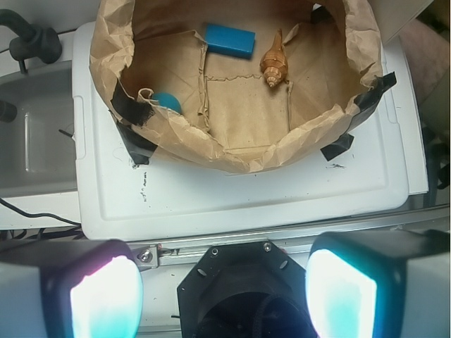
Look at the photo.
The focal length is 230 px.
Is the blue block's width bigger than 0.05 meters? No
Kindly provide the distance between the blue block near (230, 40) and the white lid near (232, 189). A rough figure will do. 0.19 meters
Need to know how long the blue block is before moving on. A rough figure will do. 0.06 meters
